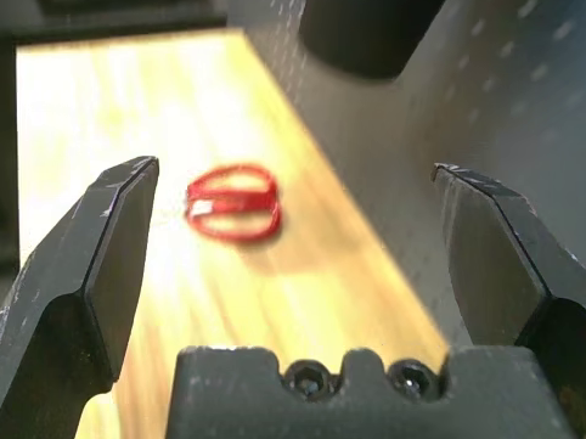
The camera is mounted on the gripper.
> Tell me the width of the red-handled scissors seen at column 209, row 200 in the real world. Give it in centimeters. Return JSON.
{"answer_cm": 8.3}
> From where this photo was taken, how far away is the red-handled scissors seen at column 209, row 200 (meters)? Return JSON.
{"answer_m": 0.439}
